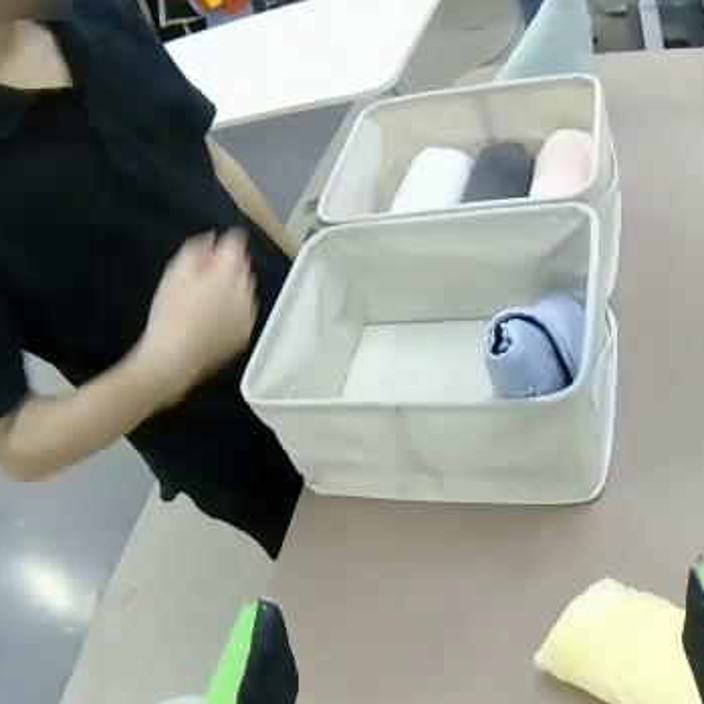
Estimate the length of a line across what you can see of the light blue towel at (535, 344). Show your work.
Actual size ≈ 6.3 cm
Edges: (535, 305), (535, 396)
Apparent size = 396 - 305 = 91 px
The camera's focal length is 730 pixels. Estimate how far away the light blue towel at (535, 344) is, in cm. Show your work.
Depth = focal length · actual size / apparent size = 730 · 6.3 / 91 = 50.5 cm
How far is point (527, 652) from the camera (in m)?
0.527
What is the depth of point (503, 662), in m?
0.528
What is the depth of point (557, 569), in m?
0.561
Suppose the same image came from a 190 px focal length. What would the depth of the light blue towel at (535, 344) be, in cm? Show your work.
Depth = focal length · actual size / apparent size = 190 · 6.3 / 91 = 13.2 cm
